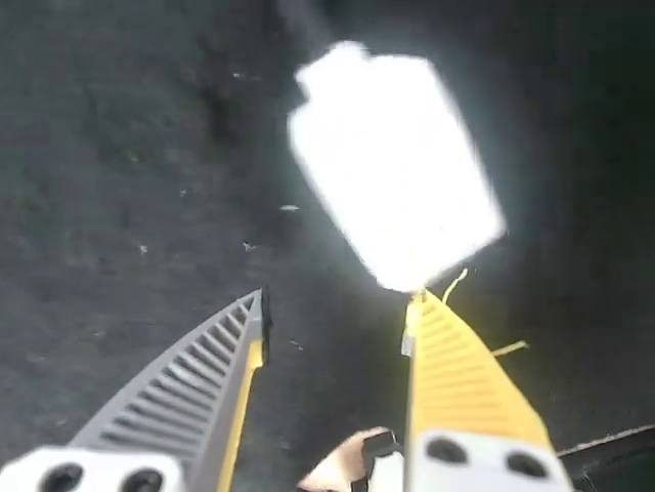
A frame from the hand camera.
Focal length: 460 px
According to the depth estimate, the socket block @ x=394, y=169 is 129 mm from the camera.
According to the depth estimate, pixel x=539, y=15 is 112 mm from the camera.
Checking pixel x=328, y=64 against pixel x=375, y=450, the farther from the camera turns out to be pixel x=375, y=450.
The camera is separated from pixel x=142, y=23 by 111 mm.
